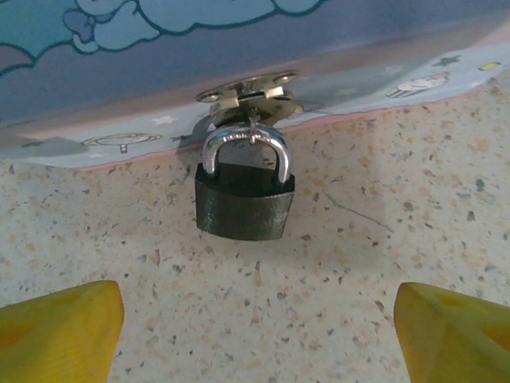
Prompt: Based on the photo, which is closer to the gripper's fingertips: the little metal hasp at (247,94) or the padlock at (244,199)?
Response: padlock

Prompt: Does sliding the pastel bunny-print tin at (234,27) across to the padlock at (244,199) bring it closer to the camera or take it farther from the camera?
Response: farther

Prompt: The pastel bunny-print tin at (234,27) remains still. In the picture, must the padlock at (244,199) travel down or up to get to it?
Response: up

